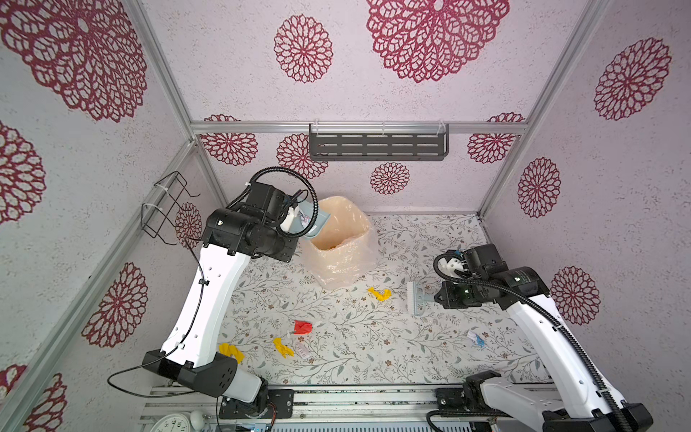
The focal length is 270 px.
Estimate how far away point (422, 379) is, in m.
0.81
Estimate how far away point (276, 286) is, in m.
1.00
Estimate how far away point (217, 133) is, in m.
0.97
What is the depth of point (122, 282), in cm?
68.0
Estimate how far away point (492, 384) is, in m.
0.64
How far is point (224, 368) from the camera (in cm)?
44.3
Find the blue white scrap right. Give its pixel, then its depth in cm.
(474, 336), 87.3 cm
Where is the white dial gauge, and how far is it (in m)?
(176, 422), 0.694 m
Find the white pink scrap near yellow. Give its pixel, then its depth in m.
(302, 349), 0.852 m
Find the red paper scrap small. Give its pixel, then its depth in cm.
(299, 327), 89.1 cm
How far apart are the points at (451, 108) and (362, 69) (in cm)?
33.2
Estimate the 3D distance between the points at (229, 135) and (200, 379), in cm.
85.7
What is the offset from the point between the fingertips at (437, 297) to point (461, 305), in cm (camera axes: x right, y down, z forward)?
2.2, -0.3, -10.2
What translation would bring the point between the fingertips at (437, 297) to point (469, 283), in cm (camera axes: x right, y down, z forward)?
2.8, -6.2, -13.1
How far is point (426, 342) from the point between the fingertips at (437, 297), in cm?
21.5
